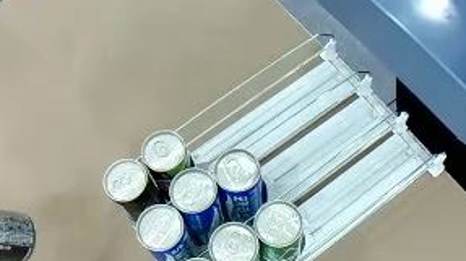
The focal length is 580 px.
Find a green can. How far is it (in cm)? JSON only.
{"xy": [276, 222], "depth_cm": 60.6}
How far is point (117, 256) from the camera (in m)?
0.736
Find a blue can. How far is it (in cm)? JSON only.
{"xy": [237, 169], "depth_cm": 63.2}
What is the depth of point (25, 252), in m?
0.522
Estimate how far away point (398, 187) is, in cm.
76.4
